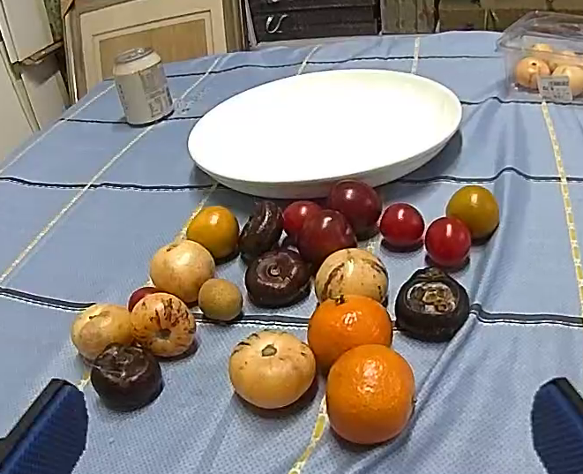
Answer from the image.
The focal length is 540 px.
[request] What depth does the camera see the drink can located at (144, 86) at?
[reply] 639 millimetres
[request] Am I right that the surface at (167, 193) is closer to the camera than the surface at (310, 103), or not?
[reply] Yes
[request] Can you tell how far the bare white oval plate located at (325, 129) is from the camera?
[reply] 555 millimetres
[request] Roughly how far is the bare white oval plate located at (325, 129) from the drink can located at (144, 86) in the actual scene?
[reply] 245 millimetres
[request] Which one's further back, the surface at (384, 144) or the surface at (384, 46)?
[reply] The surface at (384, 46)
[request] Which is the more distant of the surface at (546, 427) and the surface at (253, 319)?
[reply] The surface at (253, 319)
